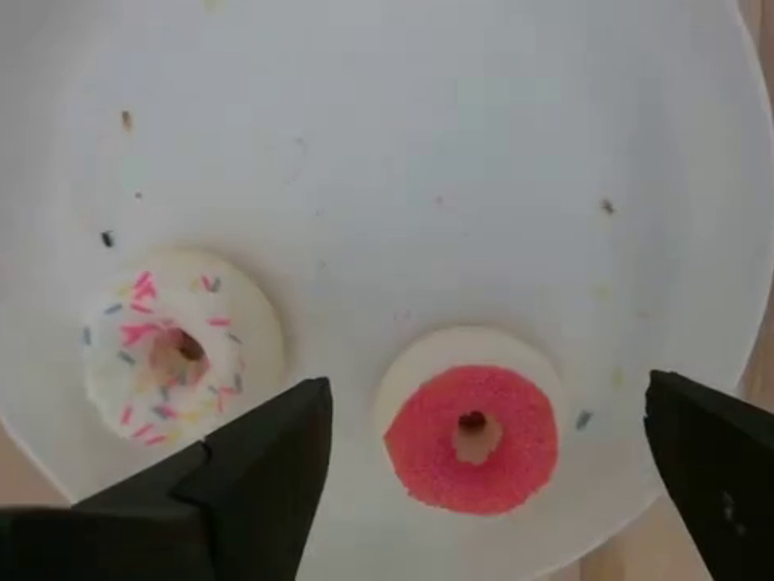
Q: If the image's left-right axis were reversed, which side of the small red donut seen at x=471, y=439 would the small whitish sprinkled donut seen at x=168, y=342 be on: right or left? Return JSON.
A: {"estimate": "right"}
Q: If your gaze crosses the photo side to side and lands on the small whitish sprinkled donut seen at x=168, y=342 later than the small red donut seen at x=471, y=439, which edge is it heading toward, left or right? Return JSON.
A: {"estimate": "left"}
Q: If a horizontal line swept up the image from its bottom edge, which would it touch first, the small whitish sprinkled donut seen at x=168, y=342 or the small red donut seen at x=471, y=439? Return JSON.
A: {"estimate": "the small red donut"}
